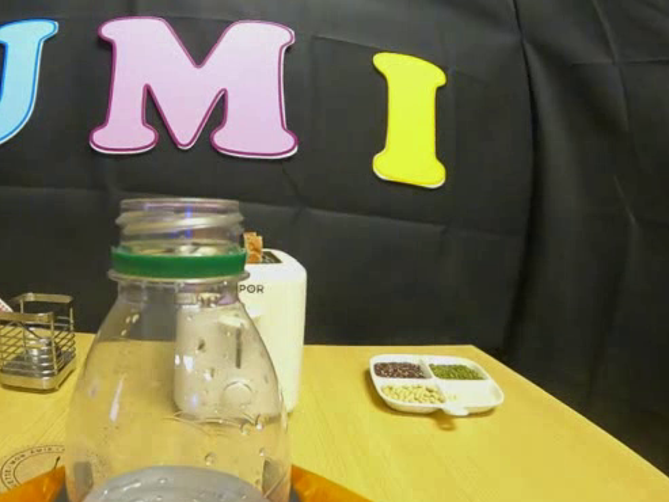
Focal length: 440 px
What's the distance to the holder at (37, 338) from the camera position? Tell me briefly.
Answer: The camera is 380 millimetres from the holder at (37, 338).
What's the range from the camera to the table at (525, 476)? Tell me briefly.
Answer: The table at (525, 476) sits about 341 millimetres away.
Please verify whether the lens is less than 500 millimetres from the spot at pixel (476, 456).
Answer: Yes
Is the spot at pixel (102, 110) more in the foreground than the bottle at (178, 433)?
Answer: No
